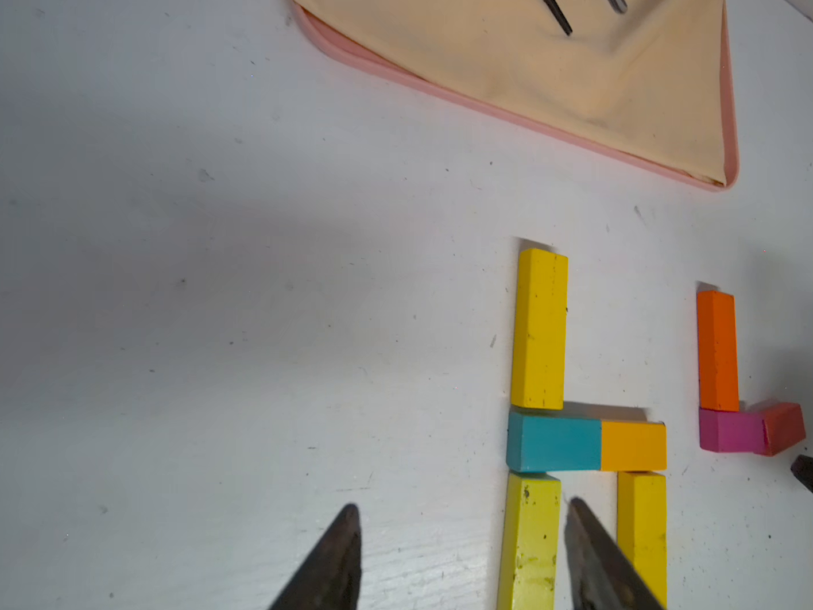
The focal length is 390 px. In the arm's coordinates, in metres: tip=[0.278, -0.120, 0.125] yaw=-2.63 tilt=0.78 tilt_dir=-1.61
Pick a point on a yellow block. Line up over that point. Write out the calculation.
Yellow block: pixel (545, 267)
Spot straight below the gripper: (358, 443)
Offset right in the image ≈ 0.108 m
Offset up in the image ≈ 0.092 m
Image right, in the arm's axes = (cos(yaw), sin(yaw)) = (cos(-2.63), sin(-2.63)) = (-0.872, -0.490)
Image up, in the arm's axes = (-sin(yaw), cos(yaw)) = (0.490, -0.872)
Move = offset right × image right + offset up × image up = 0.108 × (-0.872, -0.490) + 0.092 × (0.490, -0.872) = (-0.049, -0.133) m
Target = tip + move = (0.278, -0.120) + (-0.049, -0.133) = (0.229, -0.253) m
Distance to move = √((-0.049)² + (-0.133)²) = 0.142 m
Lined up before moving (within 0.02 m)? 0.142 ≥ 0.02, so no
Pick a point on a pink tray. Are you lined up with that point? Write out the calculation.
Pink tray: pixel (338, 47)
Spot straight below the gripper: (358, 443)
Offset right in the image ≈ -0.021 m
Offset up in the image ≈ 0.192 m
Image right, in the arm's axes = (cos(yaw), sin(yaw)) = (cos(-2.63), sin(-2.63)) = (-0.872, -0.490)
Image up, in the arm's axes = (-sin(yaw), cos(yaw)) = (0.490, -0.872)
Move = offset right × image right + offset up × image up = -0.021 × (-0.872, -0.490) + 0.192 × (0.490, -0.872) = (0.112, -0.157) m
Target = tip + move = (0.278, -0.120) + (0.112, -0.157) = (0.390, -0.277) m
Distance to move = √(0.112² + (-0.157)²) = 0.193 m
Lined up (within 0.02 m)? 0.193 ≥ 0.02, so no
